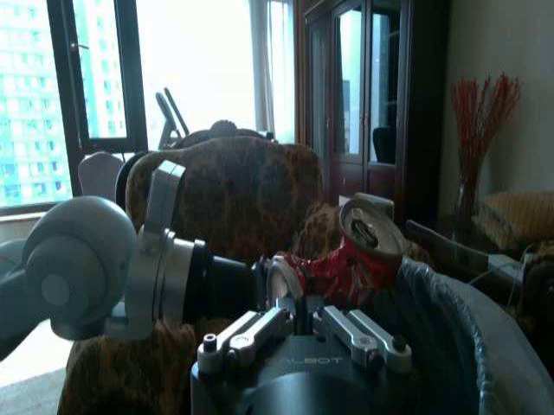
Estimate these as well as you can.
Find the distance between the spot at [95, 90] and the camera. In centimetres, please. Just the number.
273.6
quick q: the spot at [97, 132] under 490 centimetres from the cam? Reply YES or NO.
YES
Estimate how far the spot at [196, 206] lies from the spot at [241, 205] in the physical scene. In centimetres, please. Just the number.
21.1
